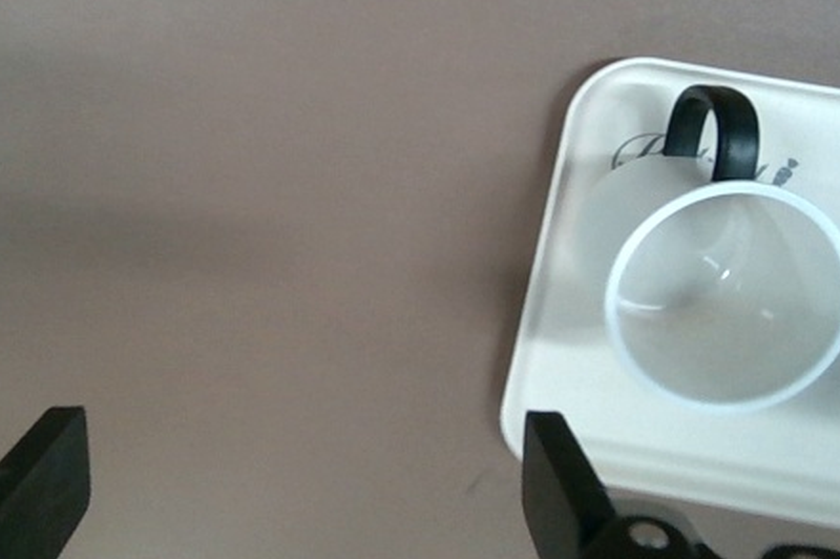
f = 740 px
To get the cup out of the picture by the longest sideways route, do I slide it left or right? left
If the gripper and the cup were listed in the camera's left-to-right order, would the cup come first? no
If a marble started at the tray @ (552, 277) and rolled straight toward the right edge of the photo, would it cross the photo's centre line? no
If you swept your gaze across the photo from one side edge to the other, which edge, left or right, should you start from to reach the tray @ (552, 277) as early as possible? right
